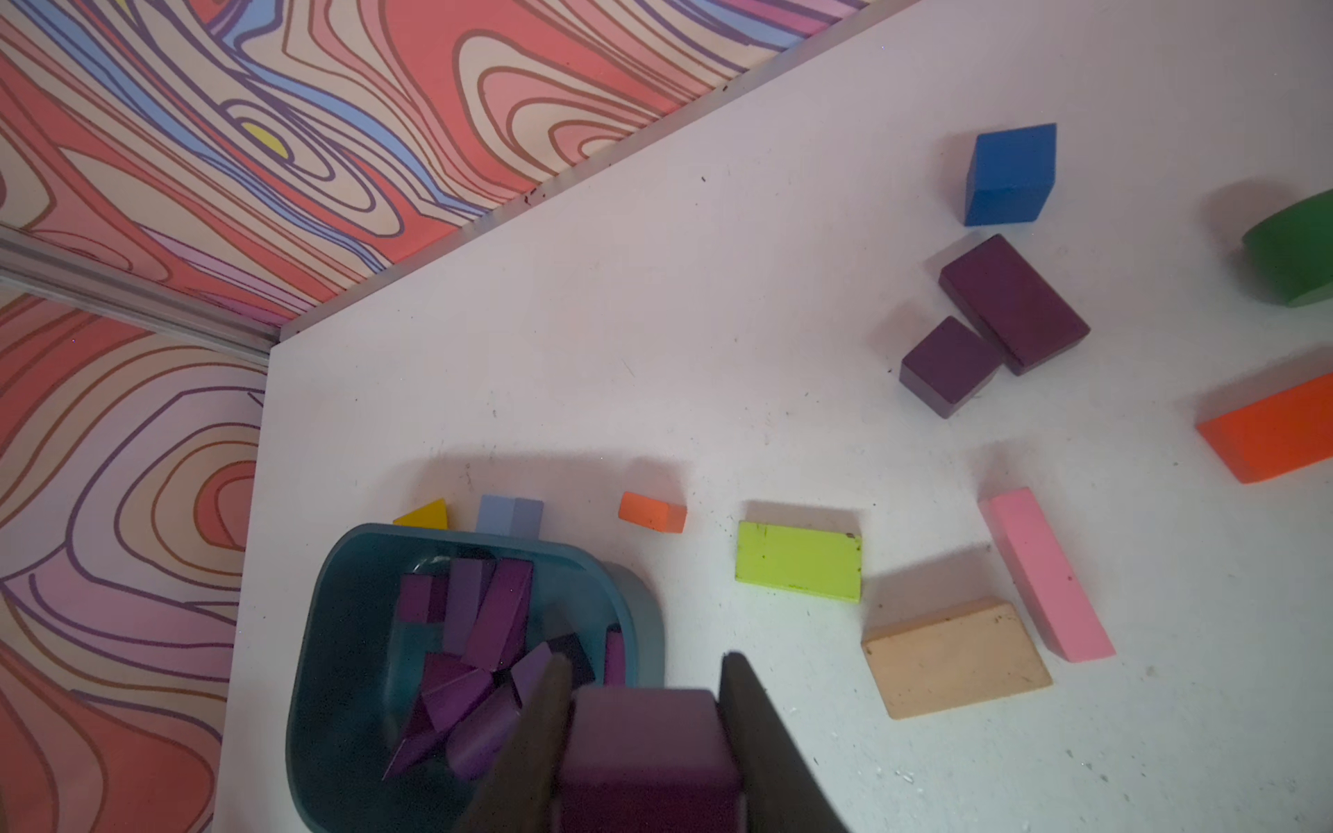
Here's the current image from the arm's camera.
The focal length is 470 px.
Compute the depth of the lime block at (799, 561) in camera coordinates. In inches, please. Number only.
9.3
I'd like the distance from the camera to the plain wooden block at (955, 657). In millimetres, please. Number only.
191
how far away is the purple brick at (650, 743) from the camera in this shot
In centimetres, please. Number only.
7.3
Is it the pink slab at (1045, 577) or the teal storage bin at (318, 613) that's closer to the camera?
pink slab
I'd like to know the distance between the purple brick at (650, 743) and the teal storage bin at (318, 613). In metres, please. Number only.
0.338
